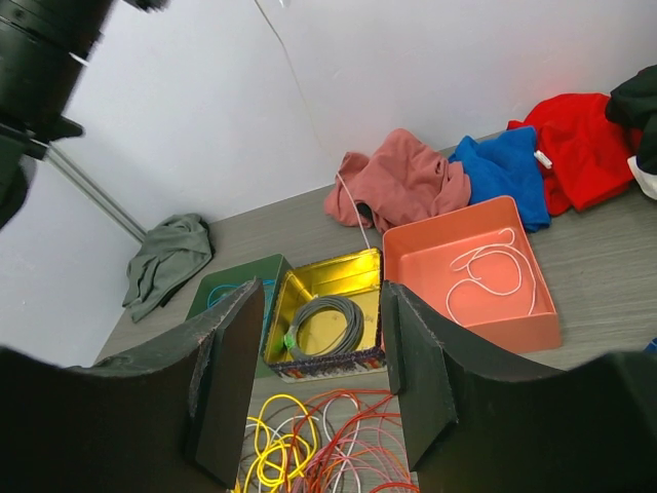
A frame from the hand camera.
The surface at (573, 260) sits 484 mm from the camera.
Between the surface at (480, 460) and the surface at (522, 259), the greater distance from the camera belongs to the surface at (522, 259).
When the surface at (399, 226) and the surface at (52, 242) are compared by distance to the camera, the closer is the surface at (399, 226).
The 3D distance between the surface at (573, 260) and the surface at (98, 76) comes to 866 mm.
